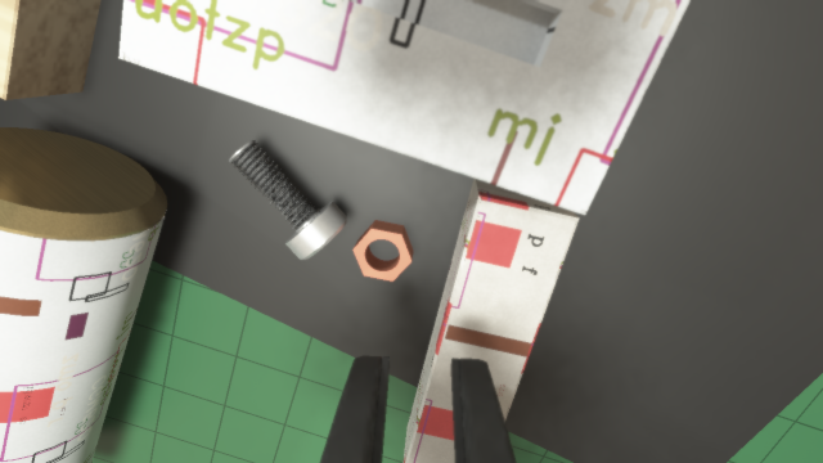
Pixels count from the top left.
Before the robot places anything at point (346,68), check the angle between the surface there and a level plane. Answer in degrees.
0
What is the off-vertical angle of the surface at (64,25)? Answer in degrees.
0
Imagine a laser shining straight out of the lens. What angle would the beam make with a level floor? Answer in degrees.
69
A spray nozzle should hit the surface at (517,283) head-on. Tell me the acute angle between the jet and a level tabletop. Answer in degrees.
90
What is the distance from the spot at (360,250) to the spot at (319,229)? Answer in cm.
1.7
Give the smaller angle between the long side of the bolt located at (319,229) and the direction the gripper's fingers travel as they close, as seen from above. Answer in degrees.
49
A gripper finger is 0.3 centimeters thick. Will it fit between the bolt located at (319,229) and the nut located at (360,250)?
yep
